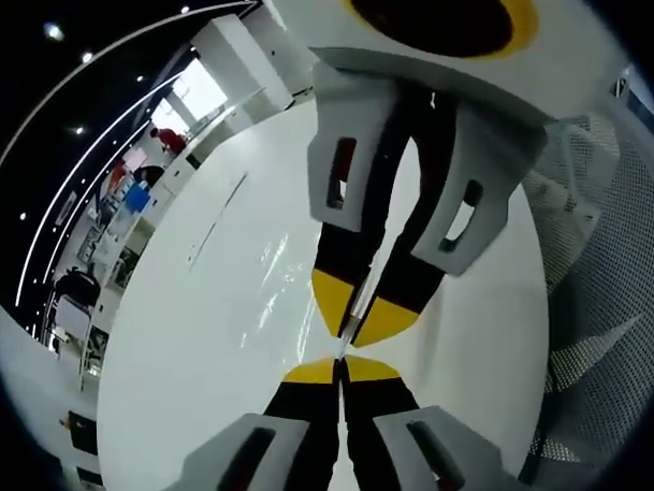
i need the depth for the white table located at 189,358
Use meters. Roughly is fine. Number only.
0.28
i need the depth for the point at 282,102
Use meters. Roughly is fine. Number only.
3.79
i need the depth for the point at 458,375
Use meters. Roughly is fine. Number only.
0.14
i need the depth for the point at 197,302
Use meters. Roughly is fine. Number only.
0.35
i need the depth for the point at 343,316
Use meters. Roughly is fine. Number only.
0.11
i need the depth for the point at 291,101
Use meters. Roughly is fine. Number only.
3.96
